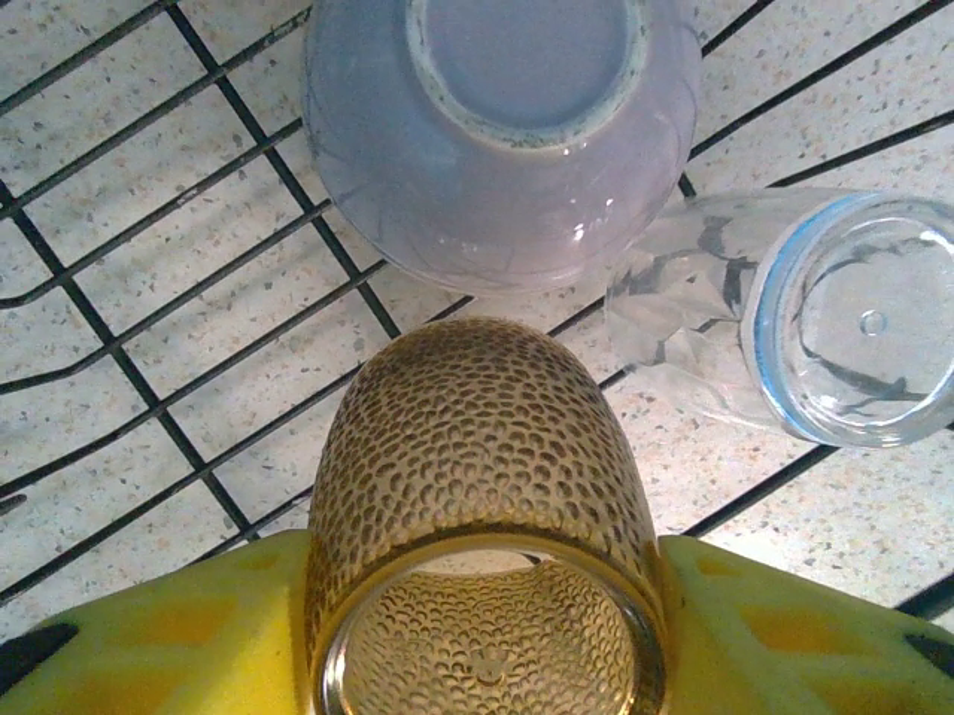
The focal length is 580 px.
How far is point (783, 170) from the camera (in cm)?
21.6
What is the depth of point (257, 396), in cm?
21.6
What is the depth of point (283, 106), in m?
0.204
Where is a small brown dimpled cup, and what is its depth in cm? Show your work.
Location: (488, 450)
Opposite edges: (310, 516), (649, 516)
Span in pixels = 649 - 310 = 339 px
Physical span ~ 5.3 cm
Distance from the camera = focal length * physical span / span in pixels = 580 * 5.3 / 339 = 9.1 cm
